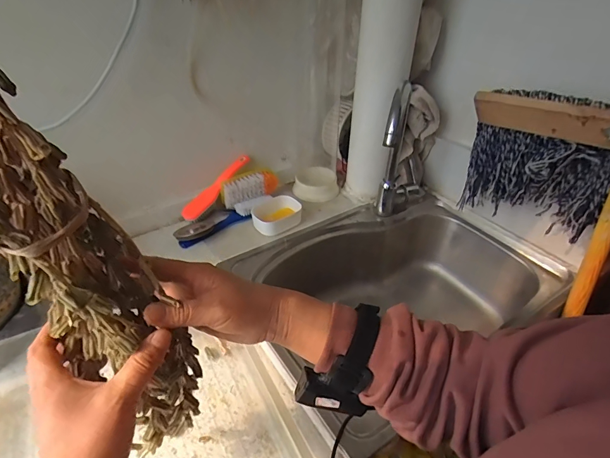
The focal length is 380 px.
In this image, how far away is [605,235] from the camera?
1.877ft

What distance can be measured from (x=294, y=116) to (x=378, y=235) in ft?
1.068

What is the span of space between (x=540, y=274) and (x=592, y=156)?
0.245m

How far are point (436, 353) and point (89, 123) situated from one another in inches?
26.11

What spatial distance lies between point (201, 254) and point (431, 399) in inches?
21.03

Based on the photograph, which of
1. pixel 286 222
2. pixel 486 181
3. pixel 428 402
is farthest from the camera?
pixel 286 222

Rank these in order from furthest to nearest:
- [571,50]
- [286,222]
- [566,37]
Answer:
[286,222]
[571,50]
[566,37]

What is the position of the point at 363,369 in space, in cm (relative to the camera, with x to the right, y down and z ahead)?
(5.2, 12.5, 33.9)

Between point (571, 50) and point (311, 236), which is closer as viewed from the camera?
point (571, 50)

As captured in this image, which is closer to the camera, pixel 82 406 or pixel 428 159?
pixel 82 406

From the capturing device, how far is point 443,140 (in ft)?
2.731

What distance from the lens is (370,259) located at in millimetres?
914

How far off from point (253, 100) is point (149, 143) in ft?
0.763

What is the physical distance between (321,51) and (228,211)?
379 mm

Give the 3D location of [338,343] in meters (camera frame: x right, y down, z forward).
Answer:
(0.030, 0.103, 0.339)

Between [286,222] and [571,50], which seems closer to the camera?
[571,50]

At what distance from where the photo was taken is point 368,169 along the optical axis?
89.9cm

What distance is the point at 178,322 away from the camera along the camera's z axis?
298 millimetres

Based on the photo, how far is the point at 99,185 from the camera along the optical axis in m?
0.706

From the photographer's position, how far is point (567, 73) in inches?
18.68

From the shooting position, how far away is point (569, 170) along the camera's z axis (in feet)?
1.968

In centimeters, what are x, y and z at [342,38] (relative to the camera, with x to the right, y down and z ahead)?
(7.4, -37.4, 74.6)

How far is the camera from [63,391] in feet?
0.865
